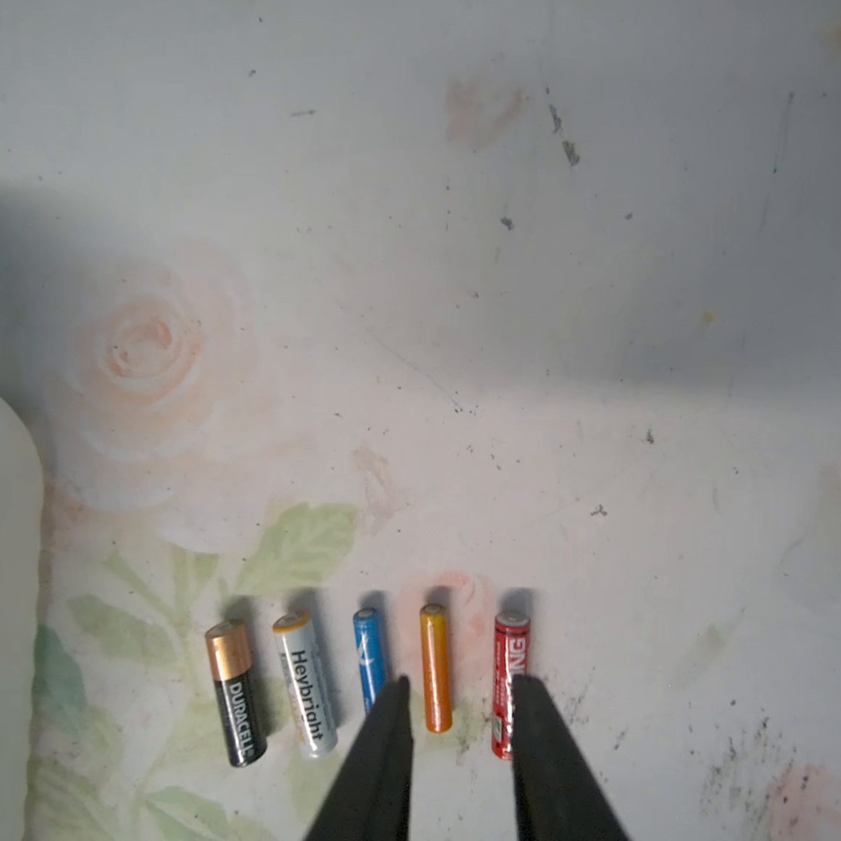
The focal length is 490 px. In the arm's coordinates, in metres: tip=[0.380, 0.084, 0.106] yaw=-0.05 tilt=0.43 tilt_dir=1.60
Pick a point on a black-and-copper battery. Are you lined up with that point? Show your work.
Black-and-copper battery: at (230, 653)
Where the gripper would land: (456, 545)
Gap right in the picture ≈ -0.083 m
Gap up in the picture ≈ -0.036 m
Picture right, in the arm's axes = (cos(yaw), sin(yaw)) = (cos(-0.05), sin(-0.05)) = (0.999, -0.050)
Picture up, in the arm's axes = (-sin(yaw), cos(yaw)) = (0.050, 0.999)
Move = gap right × picture right + gap up × picture up = -0.083 × (0.999, -0.050) + (-0.036) × (0.050, 0.999) = (-0.085, -0.032) m
Target = tip + move = (0.380, 0.084) + (-0.085, -0.032) = (0.295, 0.052) m
Length of the move = √((-0.085)² + (-0.032)²) = 0.091 m
Lined up (within 0.02 m)? 0.091 ≥ 0.02, so no
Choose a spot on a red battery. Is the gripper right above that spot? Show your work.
Red battery: at (513, 623)
Where the gripper would land: (456, 545)
Gap right in the picture ≈ 0.021 m
Gap up in the picture ≈ -0.024 m
Picture right, in the arm's axes = (cos(yaw), sin(yaw)) = (cos(-0.05), sin(-0.05)) = (0.999, -0.050)
Picture up, in the arm's axes = (-sin(yaw), cos(yaw)) = (0.050, 0.999)
Move = gap right × picture right + gap up × picture up = 0.021 × (0.999, -0.050) + (-0.024) × (0.050, 0.999) = (0.020, -0.025) m
Target = tip + move = (0.380, 0.084) + (0.020, -0.025) = (0.400, 0.059) m
Length of the move = √(0.020² + (-0.025)²) = 0.032 m
Lined up (within 0.02 m)? 0.032 ≥ 0.02, so no
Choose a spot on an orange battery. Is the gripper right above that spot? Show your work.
Orange battery: at (430, 616)
Where the gripper would land: (456, 545)
Gap right in the picture ≈ -0.010 m
Gap up in the picture ≈ -0.024 m
Picture right, in the arm's axes = (cos(yaw), sin(yaw)) = (cos(-0.05), sin(-0.05)) = (0.999, -0.050)
Picture up, in the arm's axes = (-sin(yaw), cos(yaw)) = (0.050, 0.999)
Move = gap right × picture right + gap up × picture up = -0.010 × (0.999, -0.050) + (-0.024) × (0.050, 0.999) = (-0.011, -0.023) m
Target = tip + move = (0.380, 0.084) + (-0.011, -0.023) = (0.369, 0.061) m
Length of the move = √((-0.011)² + (-0.023)²) = 0.025 m
Lined up (within 0.02 m)? 0.025 ≥ 0.02, so no
